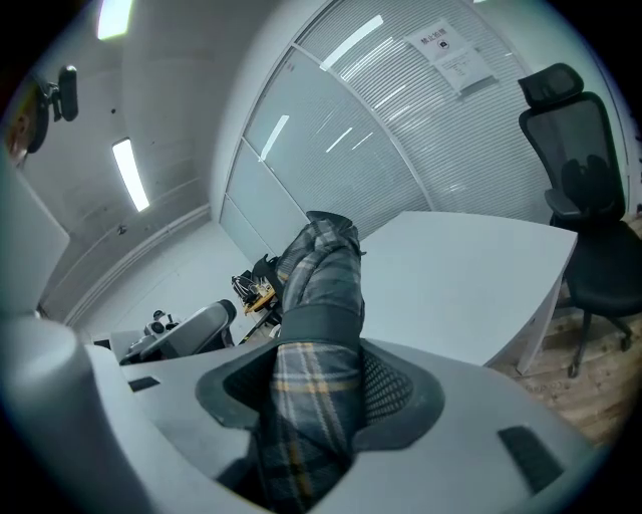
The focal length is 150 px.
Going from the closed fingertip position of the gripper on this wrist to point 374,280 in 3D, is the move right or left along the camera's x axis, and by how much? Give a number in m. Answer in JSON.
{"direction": "right", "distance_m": 0.212}

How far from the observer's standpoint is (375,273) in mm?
604

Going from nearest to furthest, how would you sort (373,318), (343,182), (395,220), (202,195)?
(373,318) → (395,220) → (343,182) → (202,195)

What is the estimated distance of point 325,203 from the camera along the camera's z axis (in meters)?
1.382

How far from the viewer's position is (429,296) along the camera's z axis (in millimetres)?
332

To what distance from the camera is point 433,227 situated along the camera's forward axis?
566mm

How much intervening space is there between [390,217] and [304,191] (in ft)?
2.773

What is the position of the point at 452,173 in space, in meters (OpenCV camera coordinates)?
(0.855, -0.558, 0.725)

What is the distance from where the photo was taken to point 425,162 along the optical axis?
78.3cm

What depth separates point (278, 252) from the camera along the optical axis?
2268 millimetres

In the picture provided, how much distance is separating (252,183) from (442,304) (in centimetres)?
208.9

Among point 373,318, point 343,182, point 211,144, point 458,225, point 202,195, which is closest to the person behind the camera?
point 373,318

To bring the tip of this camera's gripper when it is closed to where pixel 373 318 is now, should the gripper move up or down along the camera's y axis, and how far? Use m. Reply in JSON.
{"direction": "down", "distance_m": 0.121}

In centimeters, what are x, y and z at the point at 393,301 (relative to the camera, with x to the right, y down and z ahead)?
(21.2, 12.6, 41.3)

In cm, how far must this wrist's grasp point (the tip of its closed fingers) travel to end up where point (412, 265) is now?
49.4

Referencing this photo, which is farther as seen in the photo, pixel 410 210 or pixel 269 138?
pixel 269 138

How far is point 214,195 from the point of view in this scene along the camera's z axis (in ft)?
7.262

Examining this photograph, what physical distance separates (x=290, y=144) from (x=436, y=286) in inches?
59.38

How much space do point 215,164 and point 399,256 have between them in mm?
2597

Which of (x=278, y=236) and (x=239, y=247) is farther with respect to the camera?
(x=239, y=247)

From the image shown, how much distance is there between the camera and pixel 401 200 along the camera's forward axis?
1024 mm

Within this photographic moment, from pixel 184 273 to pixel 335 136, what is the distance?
10.461 ft

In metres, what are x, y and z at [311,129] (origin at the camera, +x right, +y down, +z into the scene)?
(-0.082, -1.051, 1.007)

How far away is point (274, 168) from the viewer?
141.3 centimetres

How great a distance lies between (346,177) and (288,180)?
2.062 feet

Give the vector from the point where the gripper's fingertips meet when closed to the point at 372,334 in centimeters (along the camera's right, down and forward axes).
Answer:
(14.2, 14.8, 25.9)

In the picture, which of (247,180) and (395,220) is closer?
(395,220)
